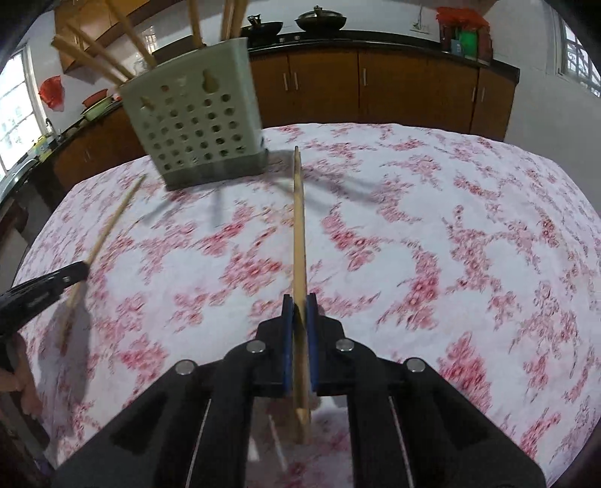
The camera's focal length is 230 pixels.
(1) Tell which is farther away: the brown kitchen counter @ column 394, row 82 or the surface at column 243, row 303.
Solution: brown kitchen counter @ column 394, row 82
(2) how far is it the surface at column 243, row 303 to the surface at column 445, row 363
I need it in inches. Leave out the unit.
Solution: 5.0
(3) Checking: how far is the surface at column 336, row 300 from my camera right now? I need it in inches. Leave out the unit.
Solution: 5.3
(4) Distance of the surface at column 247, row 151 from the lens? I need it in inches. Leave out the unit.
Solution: 8.5
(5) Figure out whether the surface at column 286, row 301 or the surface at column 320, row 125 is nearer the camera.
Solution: surface at column 286, row 301
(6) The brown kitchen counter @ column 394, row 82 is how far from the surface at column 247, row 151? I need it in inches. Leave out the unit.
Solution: 50.6
